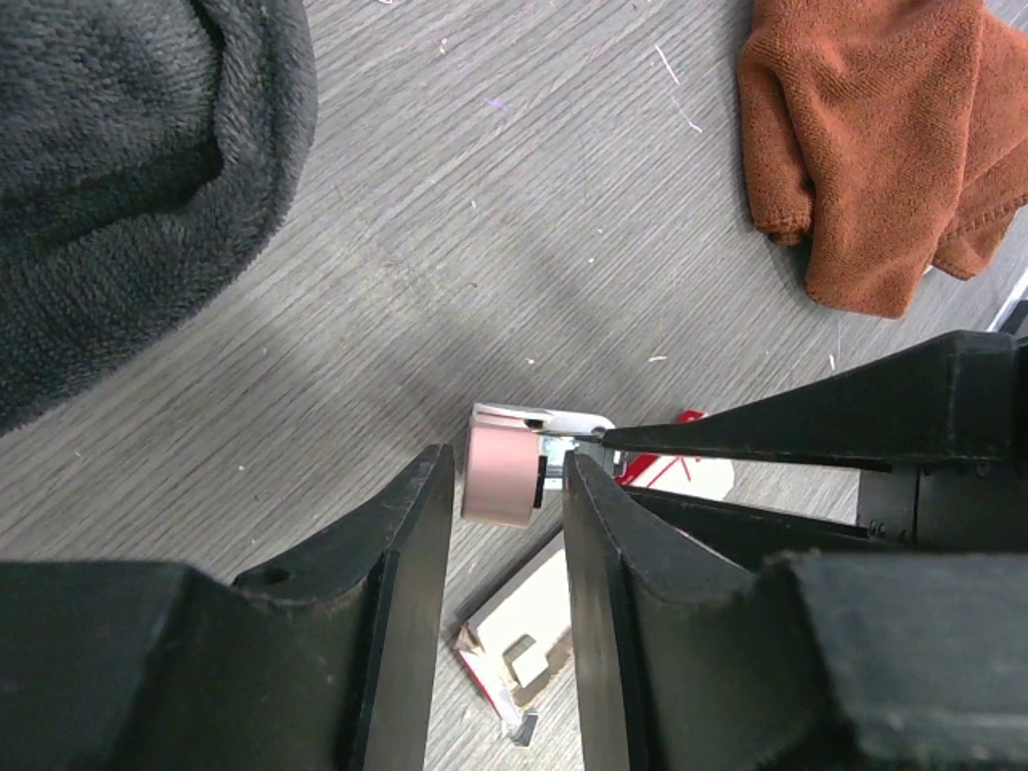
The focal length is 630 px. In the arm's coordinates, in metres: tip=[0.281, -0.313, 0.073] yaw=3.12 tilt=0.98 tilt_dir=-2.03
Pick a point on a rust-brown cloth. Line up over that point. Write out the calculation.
Rust-brown cloth: pixel (887, 105)
Going straight down, the gripper lands at: (504, 459)
Gap right in the image: about 0.185 m
Gap up in the image: about 0.129 m
Image right, in the arm's axes = (cos(yaw), sin(yaw)) = (cos(3.12), sin(3.12)) = (-1.000, 0.022)
Image up, in the arm's axes = (-sin(yaw), cos(yaw)) = (-0.022, -1.000)
Move = gap right * image right + gap up * image up = 0.185 * (-1.000, 0.022) + 0.129 * (-0.022, -1.000) = (-0.188, -0.125) m
Goal = tip + move = (0.281, -0.313) + (-0.188, -0.125) = (0.093, -0.438) m
Length of the move = sqrt((-0.188)^2 + (-0.125)^2) = 0.226 m
Lined up to begin with (within 0.02 m)? 0.226 >= 0.02, so no
